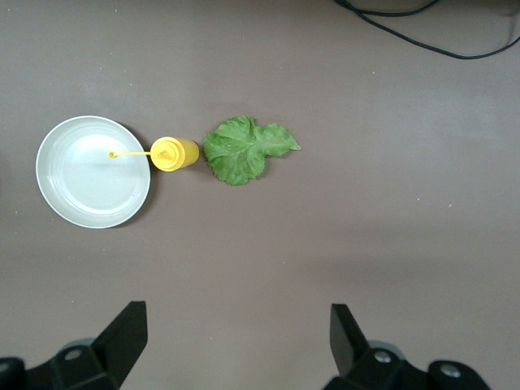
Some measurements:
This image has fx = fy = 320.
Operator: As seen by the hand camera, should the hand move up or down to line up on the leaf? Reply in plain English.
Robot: To be aimed dead at the leaf, I should move in my camera view up.
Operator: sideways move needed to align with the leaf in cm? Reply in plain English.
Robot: The lateral move that lines the hand up with the leaf is 2.9 cm left.
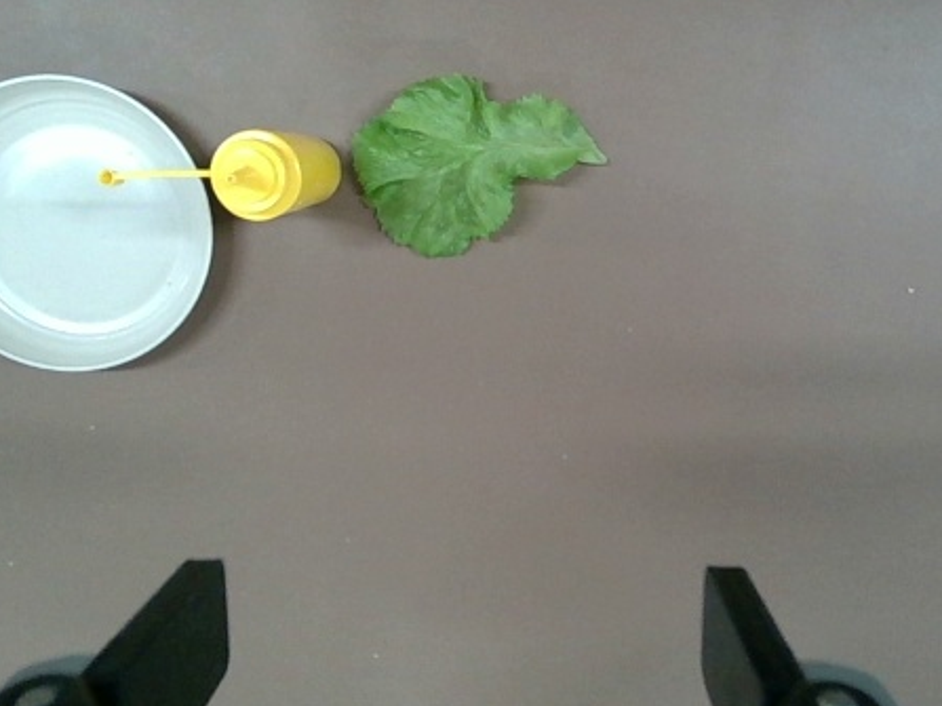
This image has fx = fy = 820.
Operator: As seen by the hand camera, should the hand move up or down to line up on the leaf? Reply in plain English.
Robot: To be aimed dead at the leaf, I should move in my camera view up.
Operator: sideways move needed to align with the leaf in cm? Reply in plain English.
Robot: The lateral move that lines the hand up with the leaf is 4.4 cm left.
